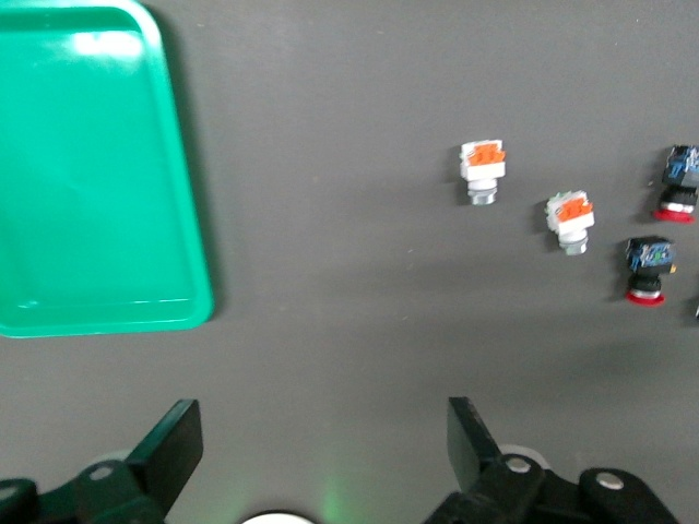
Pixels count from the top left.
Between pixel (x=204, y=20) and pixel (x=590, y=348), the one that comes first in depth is pixel (x=204, y=20).
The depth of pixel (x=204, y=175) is 442 mm.
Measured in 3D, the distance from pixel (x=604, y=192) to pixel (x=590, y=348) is 202 mm.
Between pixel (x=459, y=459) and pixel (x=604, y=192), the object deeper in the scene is pixel (x=604, y=192).
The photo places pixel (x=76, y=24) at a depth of 381 mm.
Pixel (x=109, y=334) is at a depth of 513 mm.
